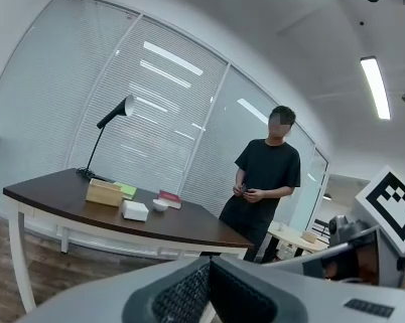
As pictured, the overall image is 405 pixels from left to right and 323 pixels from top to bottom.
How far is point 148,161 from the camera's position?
1365 mm

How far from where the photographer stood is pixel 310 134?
2.457 m

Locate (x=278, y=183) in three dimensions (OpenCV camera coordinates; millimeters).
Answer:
(614, 167, 1134)

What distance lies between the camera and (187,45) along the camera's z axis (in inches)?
57.13

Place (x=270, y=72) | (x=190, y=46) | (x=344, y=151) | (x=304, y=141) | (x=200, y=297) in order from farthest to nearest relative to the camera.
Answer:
(x=344, y=151) > (x=304, y=141) > (x=270, y=72) > (x=190, y=46) > (x=200, y=297)

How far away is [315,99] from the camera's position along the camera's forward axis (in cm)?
245.4

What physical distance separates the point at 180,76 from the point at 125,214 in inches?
54.75

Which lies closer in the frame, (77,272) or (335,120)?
(77,272)

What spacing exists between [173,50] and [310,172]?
9.765 feet

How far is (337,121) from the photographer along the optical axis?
2843mm

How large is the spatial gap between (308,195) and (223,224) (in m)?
2.576

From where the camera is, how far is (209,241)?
647 mm

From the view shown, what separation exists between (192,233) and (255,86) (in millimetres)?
1908

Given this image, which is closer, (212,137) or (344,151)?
(212,137)

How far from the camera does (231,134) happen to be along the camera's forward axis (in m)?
1.732

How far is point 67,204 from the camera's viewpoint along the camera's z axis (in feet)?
1.513

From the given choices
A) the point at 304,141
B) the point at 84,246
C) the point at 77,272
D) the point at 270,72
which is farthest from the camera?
the point at 304,141

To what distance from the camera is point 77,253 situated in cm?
97.6

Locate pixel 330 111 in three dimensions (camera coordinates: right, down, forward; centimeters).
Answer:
(272.9, -119.5, 269.3)

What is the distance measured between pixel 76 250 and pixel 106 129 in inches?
44.67

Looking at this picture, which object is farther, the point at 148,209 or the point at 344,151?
the point at 344,151

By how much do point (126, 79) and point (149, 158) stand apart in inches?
29.99

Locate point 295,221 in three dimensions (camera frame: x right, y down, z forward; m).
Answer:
(1.840, 1.146, 2.526)
